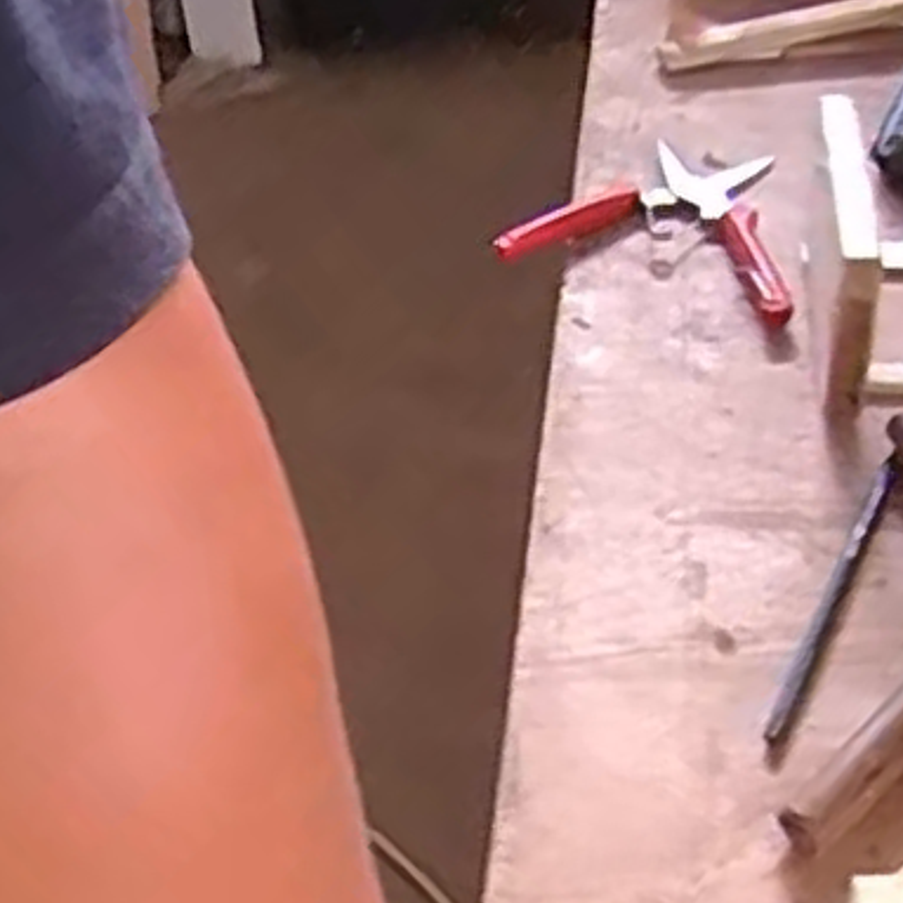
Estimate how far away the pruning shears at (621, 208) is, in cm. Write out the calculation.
Opposite edges: (497, 236), (794, 313)
Actual size across the line of sight ≈ 16.1 cm
Apparent size = √((794 − 497)² + (313 − 236)²) = 307 px
Focal length ≈ 1410 px
Distance from the camera = focal length × actual size ÷ apparent size = 1410 × 16.1 ÷ 307 = 73.9 cm
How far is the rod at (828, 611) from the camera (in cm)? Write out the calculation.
Opposite edges: (892, 458), (767, 757)
Actual size across the line of sight ≈ 12.7 cm
Apparent size = √((892 − 767)² + (757 − 458)²) = 324 px
Distance from the camera = focal length × actual size ÷ apparent size = 1410 × 12.7 ÷ 324 = 55.3 cm
